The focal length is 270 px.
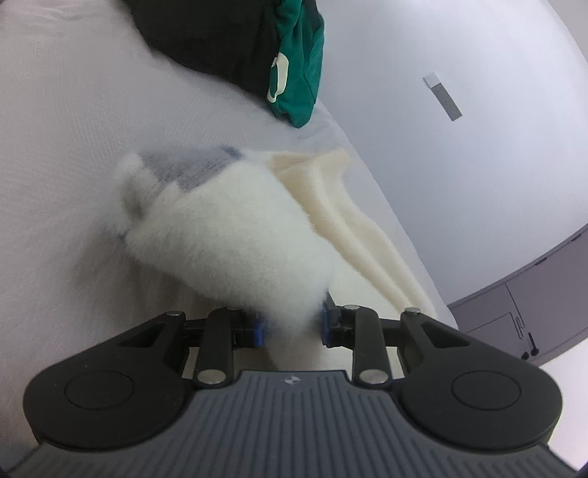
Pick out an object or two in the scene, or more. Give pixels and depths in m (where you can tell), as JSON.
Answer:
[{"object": "green garment", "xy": [297, 70], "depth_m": 0.472}, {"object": "fluffy white garment", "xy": [228, 235]}, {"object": "grey cabinet", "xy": [522, 305], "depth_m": 1.396}, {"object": "pale bed sheet", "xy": [65, 154]}]

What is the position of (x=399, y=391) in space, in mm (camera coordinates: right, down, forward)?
(26, 40, 55)

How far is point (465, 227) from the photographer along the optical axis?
1715 millimetres

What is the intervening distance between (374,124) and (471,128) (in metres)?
0.696

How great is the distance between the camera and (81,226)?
0.156m

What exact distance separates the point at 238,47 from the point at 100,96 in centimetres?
24.5

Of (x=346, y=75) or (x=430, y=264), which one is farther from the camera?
(x=430, y=264)

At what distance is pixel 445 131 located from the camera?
59.67 inches

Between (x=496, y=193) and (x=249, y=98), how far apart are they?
1865mm

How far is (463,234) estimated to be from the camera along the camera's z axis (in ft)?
5.696

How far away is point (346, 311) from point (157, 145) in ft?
0.849

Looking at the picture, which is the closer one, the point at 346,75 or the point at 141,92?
the point at 141,92

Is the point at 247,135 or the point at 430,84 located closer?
the point at 247,135

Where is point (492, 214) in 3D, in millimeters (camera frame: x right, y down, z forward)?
(1446, -136, 1600)

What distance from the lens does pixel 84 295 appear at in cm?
13.9

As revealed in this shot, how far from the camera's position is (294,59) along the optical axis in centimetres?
43.8

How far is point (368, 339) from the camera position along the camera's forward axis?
79mm

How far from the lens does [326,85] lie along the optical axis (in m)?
1.648
